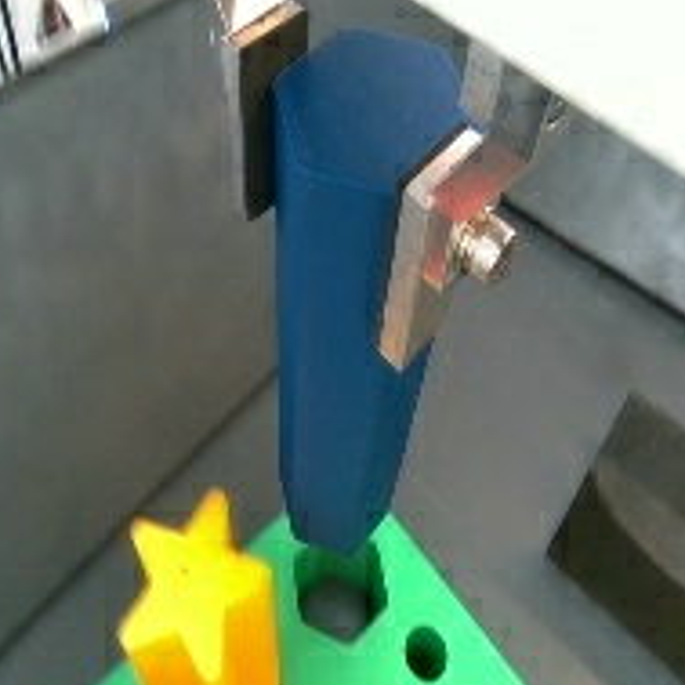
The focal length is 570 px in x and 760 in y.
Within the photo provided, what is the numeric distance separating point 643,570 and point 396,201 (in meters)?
0.28

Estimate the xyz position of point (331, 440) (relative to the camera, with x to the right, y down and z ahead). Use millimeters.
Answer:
(-4, 24, 186)

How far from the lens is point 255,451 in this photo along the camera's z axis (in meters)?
0.40

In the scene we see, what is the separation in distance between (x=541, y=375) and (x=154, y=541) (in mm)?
344

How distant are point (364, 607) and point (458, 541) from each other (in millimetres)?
76

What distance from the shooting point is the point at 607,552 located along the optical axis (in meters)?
0.34

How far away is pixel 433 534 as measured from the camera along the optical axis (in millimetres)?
381

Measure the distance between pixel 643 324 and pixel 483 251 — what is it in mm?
449

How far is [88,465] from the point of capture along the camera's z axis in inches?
13.69

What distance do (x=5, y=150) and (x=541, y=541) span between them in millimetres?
387

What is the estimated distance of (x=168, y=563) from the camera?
0.20m

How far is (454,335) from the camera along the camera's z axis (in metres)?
0.48

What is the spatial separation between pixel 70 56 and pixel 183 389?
179 mm

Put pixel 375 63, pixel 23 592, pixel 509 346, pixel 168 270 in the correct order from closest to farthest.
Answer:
1. pixel 375 63
2. pixel 23 592
3. pixel 168 270
4. pixel 509 346

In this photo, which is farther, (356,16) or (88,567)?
(356,16)

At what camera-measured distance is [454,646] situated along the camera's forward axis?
11.50 inches

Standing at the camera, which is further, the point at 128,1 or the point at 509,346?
the point at 128,1

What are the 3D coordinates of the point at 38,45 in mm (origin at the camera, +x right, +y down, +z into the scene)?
(-263, -193, 474)

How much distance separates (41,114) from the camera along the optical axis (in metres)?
0.34

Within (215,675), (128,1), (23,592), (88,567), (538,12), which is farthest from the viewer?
(128,1)

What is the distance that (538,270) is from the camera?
1.724ft

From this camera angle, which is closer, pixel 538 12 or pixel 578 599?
pixel 538 12

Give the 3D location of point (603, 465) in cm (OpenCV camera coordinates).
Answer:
(18.3, 6.5, 41.0)
